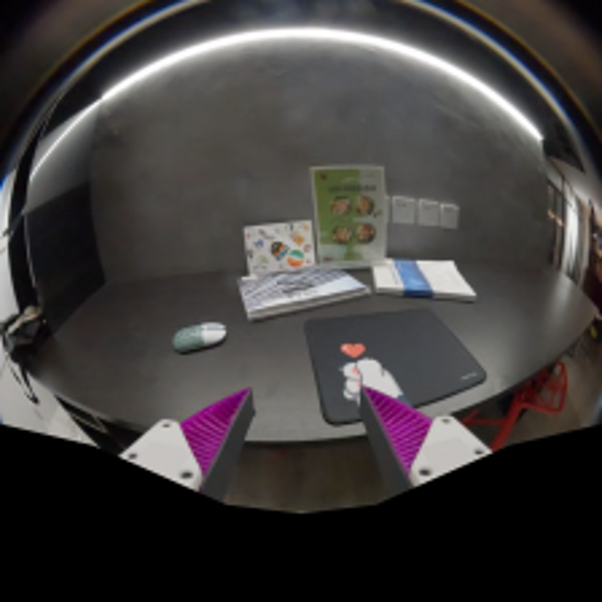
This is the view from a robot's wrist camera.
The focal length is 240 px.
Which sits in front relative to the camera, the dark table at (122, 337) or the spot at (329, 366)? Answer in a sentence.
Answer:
Between the dark table at (122, 337) and the spot at (329, 366), the one closer to the camera is the spot at (329, 366).
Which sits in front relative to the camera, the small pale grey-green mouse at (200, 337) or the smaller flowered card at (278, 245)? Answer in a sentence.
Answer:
Between the small pale grey-green mouse at (200, 337) and the smaller flowered card at (278, 245), the one closer to the camera is the small pale grey-green mouse.
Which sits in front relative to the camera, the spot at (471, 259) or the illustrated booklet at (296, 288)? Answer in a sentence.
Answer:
Between the spot at (471, 259) and the illustrated booklet at (296, 288), the one closer to the camera is the illustrated booklet at (296, 288).
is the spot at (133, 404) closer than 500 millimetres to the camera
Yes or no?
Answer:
Yes.
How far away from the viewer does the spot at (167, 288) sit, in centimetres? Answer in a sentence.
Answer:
Relative to the camera, the spot at (167, 288) sits at a depth of 66.2 centimetres.
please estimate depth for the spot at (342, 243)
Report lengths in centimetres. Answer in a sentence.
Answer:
The spot at (342, 243) has a depth from the camera of 67.7 centimetres.
